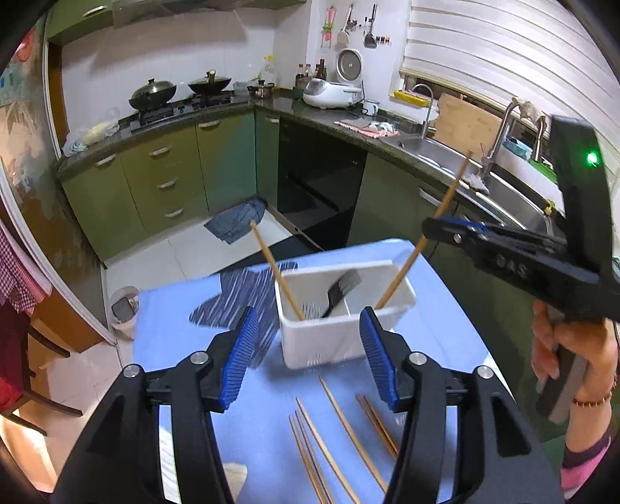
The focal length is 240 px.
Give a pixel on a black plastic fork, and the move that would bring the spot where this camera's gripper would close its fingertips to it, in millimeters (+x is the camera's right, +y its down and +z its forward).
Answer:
(341, 289), offset (38, 5, 136)

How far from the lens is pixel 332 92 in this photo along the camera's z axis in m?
1.115

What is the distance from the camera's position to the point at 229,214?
1.716 meters

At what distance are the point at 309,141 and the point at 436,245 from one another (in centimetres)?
76.3

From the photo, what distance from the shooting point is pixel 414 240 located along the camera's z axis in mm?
872

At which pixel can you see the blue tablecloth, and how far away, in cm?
[446, 330], 38.3 cm

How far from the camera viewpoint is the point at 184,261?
54.41 inches

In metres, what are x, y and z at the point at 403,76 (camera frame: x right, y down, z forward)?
(0.593, -1.096, 1.088)

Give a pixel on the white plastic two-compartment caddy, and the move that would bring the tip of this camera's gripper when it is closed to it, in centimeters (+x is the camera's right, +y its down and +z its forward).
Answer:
(345, 333), offset (4.0, 5.1, 11.3)

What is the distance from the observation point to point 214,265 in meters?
1.384

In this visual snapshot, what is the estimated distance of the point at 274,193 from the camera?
5.254 feet

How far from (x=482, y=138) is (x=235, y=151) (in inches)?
57.88

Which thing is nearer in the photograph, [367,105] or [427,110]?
[427,110]

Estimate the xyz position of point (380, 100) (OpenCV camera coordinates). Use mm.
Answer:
(443, -945, 1199)

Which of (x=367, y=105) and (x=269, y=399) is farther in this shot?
(x=367, y=105)

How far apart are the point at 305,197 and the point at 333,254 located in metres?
0.902

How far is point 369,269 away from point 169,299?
355 mm

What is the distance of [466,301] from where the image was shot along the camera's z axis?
761 mm

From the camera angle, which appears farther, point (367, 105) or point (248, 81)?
point (248, 81)

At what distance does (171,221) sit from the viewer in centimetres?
143.1
